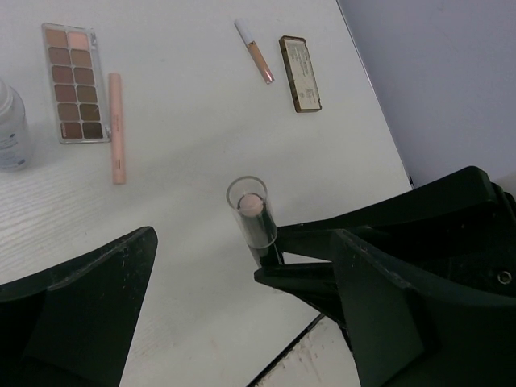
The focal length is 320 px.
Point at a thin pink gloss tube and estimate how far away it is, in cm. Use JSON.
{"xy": [256, 54], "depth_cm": 48.0}
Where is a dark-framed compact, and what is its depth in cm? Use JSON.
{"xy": [300, 61], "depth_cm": 52.7}
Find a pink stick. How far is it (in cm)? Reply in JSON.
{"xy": [118, 127], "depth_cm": 35.6}
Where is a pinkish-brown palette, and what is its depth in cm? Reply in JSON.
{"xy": [75, 84], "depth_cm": 34.2}
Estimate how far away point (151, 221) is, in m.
0.370
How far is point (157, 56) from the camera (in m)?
0.401
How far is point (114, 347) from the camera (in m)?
0.107
